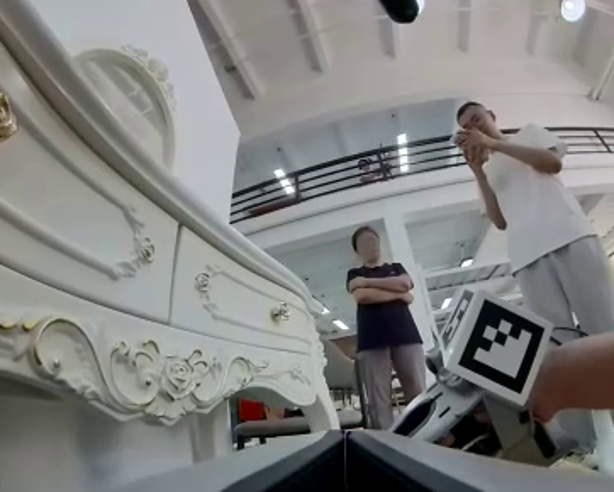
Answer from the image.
Input: For this image, determine the depth of point 306,173. (Unit: metres) A rough figure will do. Just the number.
Output: 4.1
Input: How much distance separates the camera from point 414,180, in metres? A rough figure will do. Just the number.
Output: 3.0
Input: Range to point 223,95, in metres? A rough figure will do. Just the number.
Output: 1.5
Input: what is distance of point 373,258 to the camera
(Unit: metres) A rough figure will do. Just the number.
Output: 1.6
Input: Which is the closer of the two, point 114,219 or point 462,231?
Output: point 114,219
Input: What's the as-the-crow-flies distance from point 306,173 to point 373,258, in metres? A rough figure will do. Just the number.
Output: 2.8
